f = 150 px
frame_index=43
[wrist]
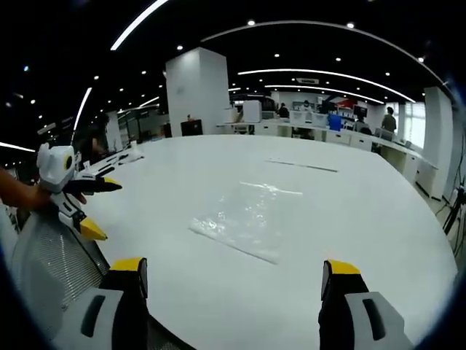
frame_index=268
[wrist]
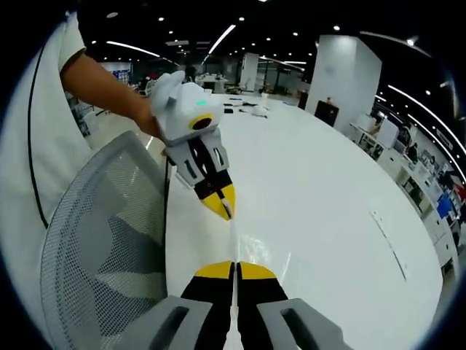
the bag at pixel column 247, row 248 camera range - 25.8 centimetres
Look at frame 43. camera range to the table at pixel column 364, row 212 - 25.8 centimetres
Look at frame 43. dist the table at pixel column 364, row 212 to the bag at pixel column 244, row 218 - 28.5 centimetres
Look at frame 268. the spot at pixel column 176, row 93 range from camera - 13.7 centimetres
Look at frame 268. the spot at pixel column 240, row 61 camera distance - 436.6 centimetres
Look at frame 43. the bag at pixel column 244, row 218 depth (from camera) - 29.0 centimetres
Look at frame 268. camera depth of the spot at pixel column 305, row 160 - 53.0 centimetres
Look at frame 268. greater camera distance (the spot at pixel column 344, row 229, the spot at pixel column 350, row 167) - The spot at pixel column 350, row 167
